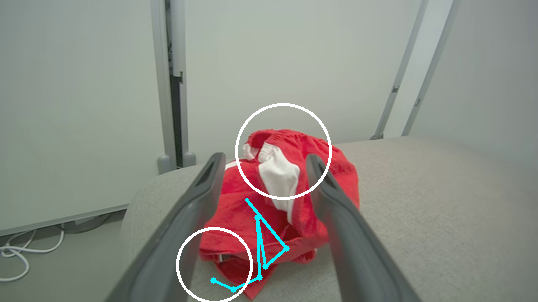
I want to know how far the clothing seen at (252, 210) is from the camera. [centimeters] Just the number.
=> 18.7
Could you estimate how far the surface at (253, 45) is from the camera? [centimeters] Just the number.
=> 63.4
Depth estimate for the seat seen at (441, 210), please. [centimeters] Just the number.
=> 33.9
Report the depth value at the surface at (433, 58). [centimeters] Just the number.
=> 81.4
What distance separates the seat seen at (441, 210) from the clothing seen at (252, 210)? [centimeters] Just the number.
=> 35.0
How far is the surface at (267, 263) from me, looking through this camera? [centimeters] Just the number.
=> 18.0
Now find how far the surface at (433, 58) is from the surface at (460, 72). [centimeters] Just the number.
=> 13.4
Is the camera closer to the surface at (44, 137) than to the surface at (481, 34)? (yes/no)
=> Yes
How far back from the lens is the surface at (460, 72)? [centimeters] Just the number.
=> 72.3
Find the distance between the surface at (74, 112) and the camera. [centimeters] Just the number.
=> 49.4
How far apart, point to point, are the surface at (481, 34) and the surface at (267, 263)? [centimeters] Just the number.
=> 100.0
